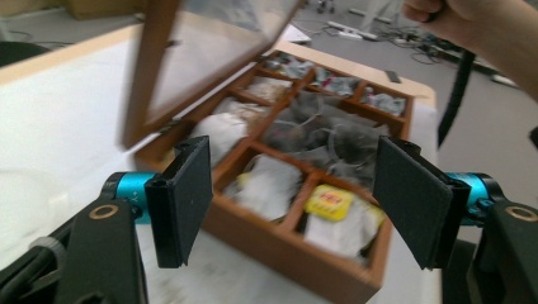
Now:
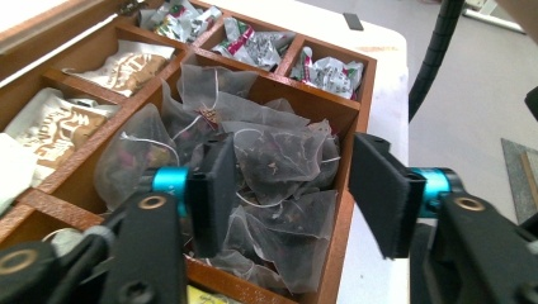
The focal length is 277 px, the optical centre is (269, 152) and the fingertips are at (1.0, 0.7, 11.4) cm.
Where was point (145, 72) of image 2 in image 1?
[277, 93]
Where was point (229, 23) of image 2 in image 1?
[319, 70]
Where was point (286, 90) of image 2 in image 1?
[358, 109]
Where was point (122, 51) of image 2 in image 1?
[258, 82]
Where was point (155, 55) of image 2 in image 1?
[281, 84]
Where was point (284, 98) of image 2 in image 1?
[357, 113]
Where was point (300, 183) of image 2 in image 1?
[371, 156]
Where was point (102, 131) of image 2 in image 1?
[263, 118]
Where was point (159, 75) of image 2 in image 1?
[286, 94]
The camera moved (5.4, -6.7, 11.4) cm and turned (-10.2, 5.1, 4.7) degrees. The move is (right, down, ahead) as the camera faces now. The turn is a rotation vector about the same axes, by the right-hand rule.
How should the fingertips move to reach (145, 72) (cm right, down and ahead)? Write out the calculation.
In image 1: (277, 93)
Lens distortion: small
Corrected for the turn = (277, 93) rotated by (10.2, -5.1, -4.7) degrees = (245, 39)
Parallax in x = 245 − 145 = 100 px
Pixels from centre = 245 − 269 = -24 px
Depth = (focal length × move right − pixels from centre × move ahead) ÷ parallax = (277 × 5.4 − (-24) × 11.4) ÷ 100 = (1495.8 − (-273.6)) ÷ 100 = 1769.4 ÷ 100 = 17.7 cm
Right of the camera = (x − centre x) × depth ÷ focal length = (145 − 269) × 17.7 ÷ 277 = -7.9 cm
Down from the camera = (y − centre y) × depth ÷ focal length = (72 − 152) × 17.7 ÷ 277 = -5.1 cm
Offset = (right, down, depth) − fingertips = (-7.9, -5.1, 17.7) − (1.0, 0.7, 11.4) = (-8.9, -5.8, 6.3) cm
If I closed now, would that point be between the fingertips? no
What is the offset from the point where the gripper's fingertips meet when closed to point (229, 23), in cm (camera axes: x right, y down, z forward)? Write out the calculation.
In image 1: (319, 70)
Lens distortion: small
Corrected for the turn = (319, 70) rotated by (10.2, -5.1, -4.7) degrees = (287, 11)
Parallax in x = 287 − 229 = 58 px
Pixels from centre = 287 − 269 = 18 px
Depth = (focal length × move right − pixels from centre × move ahead) ÷ parallax = (277 × 5.4 − 18 × 11.4) ÷ 58 = (1495.8 − 205.2) ÷ 58 = 1290.6 ÷ 58 = 22.3 cm
Right of the camera = (x − centre x) × depth ÷ focal length = (229 − 269) × 22.3 ÷ 277 = -3.2 cm
Down from the camera = (y − centre y) × depth ÷ focal length = (23 − 152) × 22.3 ÷ 277 = -10.4 cm
Offset = (right, down, depth) − fingertips = (-3.2, -10.4, 22.3) − (1.0, 0.7, 11.4) = (-4.2, -11.1, 10.9) cm
If I closed now, would that point be between the fingertips? no
